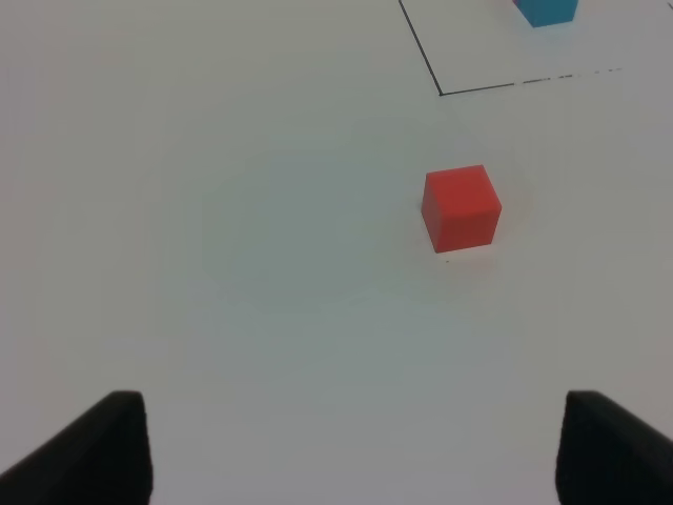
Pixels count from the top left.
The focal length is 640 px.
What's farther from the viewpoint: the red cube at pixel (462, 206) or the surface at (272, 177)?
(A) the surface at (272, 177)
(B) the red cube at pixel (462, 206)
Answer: A
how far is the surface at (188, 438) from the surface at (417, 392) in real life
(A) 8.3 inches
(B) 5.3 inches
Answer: B
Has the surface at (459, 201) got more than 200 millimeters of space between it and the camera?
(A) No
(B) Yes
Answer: B
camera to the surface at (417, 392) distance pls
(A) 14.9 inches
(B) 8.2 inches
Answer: A
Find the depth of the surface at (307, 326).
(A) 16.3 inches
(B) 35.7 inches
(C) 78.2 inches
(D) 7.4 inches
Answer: A
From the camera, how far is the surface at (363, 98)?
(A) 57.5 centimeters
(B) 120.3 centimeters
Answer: A
